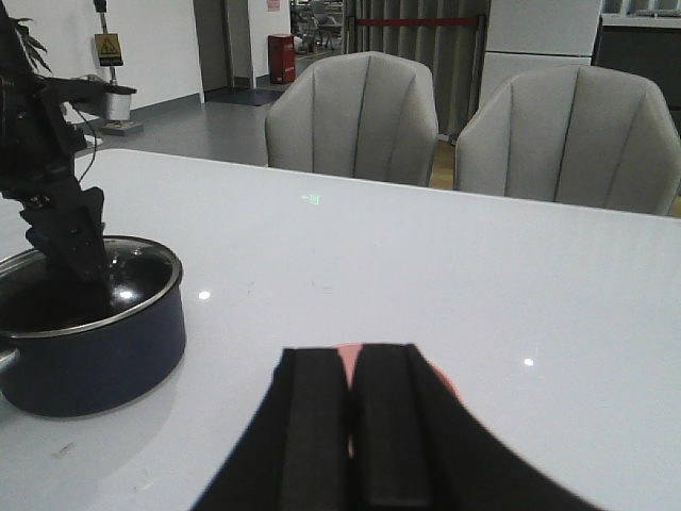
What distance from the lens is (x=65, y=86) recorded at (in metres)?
0.39

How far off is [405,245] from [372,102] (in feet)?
2.60

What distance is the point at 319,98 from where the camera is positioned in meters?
1.46

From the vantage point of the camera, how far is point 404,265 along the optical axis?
0.68 meters

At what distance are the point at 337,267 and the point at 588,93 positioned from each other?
2.941 feet

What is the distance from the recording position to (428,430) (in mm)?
84

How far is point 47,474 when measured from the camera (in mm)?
387

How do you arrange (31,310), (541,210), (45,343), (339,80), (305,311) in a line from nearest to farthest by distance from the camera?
1. (45,343)
2. (31,310)
3. (305,311)
4. (541,210)
5. (339,80)

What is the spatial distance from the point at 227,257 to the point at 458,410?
0.64 metres

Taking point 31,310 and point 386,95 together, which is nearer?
point 31,310

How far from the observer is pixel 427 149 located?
51.17 inches

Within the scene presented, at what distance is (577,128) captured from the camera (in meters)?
1.25

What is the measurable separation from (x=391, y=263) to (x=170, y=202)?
409 mm

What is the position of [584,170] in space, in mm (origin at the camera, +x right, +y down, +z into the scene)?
(584, -171, 1248)

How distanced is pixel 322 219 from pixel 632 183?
2.506 feet

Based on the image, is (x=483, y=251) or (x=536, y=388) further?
(x=483, y=251)

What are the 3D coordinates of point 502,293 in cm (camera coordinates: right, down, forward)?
(19.6, 5.9, 62.2)

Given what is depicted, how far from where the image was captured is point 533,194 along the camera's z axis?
1.31m

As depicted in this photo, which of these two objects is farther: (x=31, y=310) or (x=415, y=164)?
(x=415, y=164)

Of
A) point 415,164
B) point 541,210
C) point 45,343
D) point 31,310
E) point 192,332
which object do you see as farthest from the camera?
point 415,164

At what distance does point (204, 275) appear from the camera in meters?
0.66

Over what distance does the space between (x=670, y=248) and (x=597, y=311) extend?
231 mm

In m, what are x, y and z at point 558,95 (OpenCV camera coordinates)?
(0.527, -0.353, 1.262)
